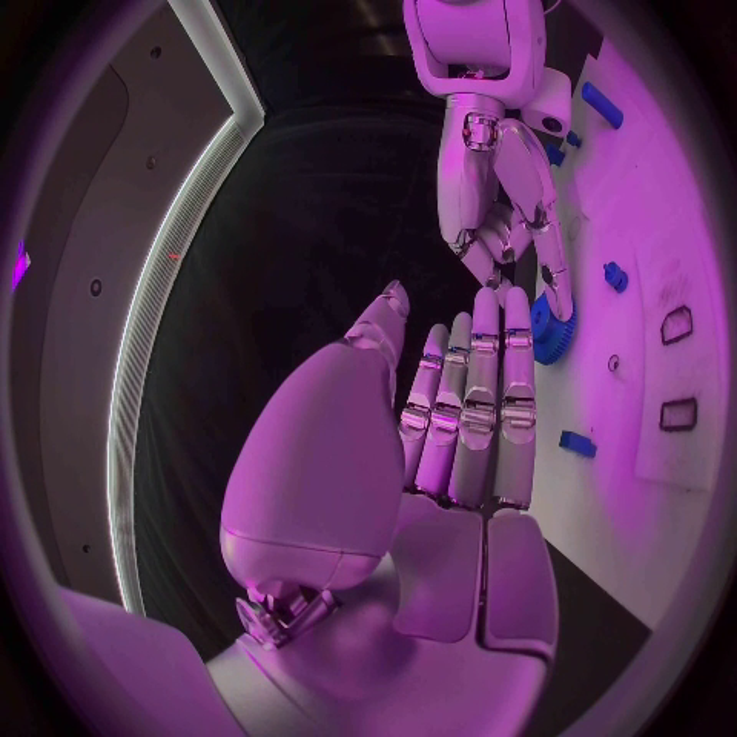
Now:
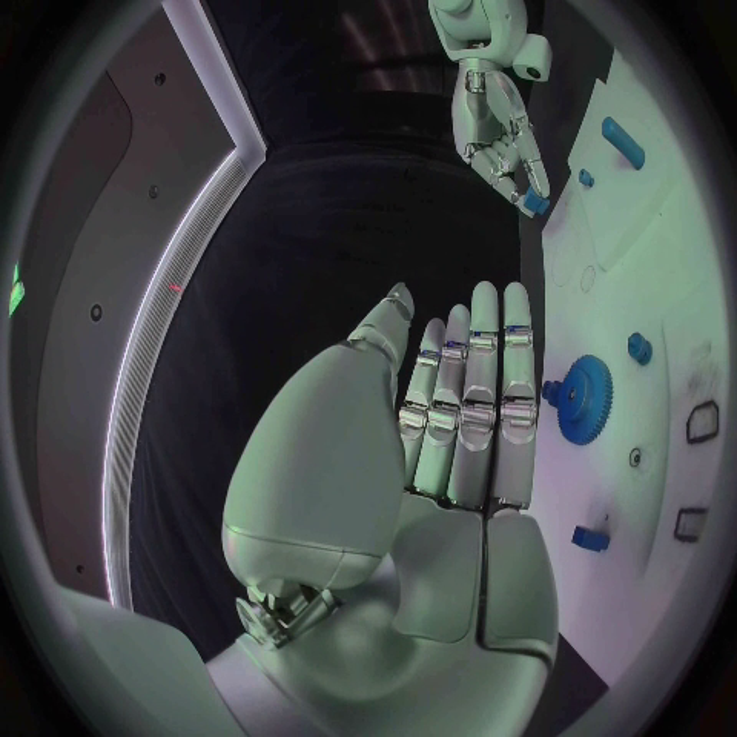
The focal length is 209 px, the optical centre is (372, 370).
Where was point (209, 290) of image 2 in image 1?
[209, 255]
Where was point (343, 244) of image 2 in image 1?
[344, 205]
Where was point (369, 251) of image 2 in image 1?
[370, 211]
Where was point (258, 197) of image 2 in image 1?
[257, 161]
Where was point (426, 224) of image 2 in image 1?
[426, 187]
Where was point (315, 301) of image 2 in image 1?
[316, 259]
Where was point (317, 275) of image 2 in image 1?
[318, 235]
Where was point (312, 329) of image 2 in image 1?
[313, 286]
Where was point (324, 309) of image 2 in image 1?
[326, 266]
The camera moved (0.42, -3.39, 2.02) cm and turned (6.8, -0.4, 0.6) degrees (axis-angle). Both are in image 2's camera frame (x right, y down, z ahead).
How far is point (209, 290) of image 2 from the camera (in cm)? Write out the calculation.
In image 1: (209, 255)
Lens distortion: too large to triangulate
Estimated depth ~ 80.8 cm
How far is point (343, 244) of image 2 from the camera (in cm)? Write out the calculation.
In image 1: (344, 205)
Lens distortion: too large to triangulate
Estimated depth ~ 69.8 cm
